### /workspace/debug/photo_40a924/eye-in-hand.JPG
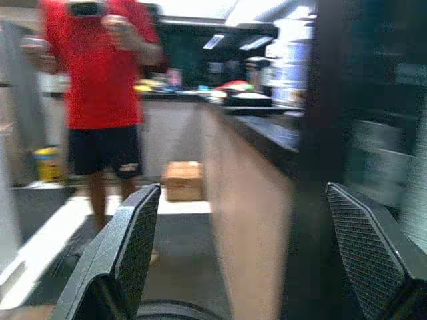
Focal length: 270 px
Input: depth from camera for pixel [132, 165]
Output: ~120.0 centimetres
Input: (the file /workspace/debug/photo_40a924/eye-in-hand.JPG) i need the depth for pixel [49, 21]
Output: ~102.2 centimetres
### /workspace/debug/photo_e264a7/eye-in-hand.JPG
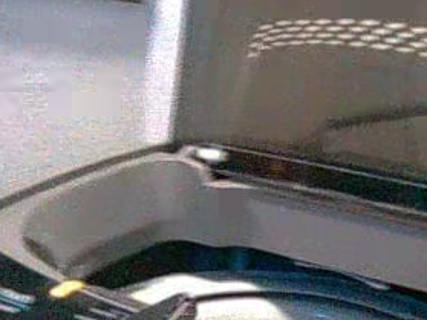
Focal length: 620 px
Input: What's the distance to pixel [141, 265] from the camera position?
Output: ~62.5 centimetres
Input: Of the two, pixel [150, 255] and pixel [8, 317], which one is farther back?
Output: pixel [150, 255]
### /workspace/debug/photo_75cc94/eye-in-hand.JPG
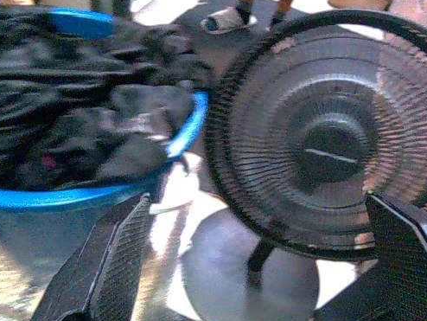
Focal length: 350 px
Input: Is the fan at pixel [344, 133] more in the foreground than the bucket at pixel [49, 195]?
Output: no
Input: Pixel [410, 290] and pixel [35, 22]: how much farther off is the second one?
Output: ~32.4 centimetres
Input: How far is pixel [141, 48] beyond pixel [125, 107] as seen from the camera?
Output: ~8.2 centimetres
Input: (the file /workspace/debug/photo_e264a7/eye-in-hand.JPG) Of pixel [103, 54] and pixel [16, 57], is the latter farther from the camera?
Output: no
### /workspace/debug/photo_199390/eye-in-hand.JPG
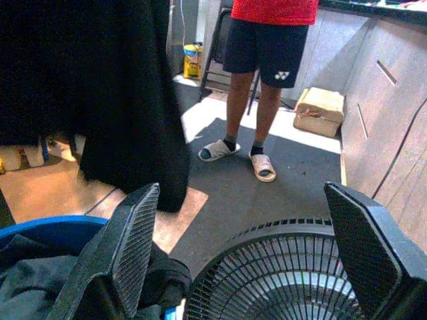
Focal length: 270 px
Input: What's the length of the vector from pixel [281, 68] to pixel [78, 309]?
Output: ~111.6 centimetres
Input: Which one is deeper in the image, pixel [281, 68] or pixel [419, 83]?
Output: pixel [281, 68]
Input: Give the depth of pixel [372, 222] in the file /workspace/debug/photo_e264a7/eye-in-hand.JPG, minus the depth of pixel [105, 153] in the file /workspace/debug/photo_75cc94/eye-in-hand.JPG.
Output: 28.3 centimetres
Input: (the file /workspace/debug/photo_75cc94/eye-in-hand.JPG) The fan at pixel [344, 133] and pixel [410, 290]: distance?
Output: ~32.2 centimetres
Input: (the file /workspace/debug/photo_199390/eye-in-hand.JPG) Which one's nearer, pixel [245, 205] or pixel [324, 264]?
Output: pixel [324, 264]
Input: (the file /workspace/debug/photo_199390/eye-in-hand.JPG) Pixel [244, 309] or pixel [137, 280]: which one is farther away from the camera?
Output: pixel [244, 309]
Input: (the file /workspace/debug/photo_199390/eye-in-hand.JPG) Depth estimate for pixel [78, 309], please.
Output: ~6.3 centimetres
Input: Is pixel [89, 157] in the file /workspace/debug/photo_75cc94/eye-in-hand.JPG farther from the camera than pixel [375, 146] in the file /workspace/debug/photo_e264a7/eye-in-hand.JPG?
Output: no
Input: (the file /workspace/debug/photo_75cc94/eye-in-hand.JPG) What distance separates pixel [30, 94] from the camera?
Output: ~30.5 centimetres
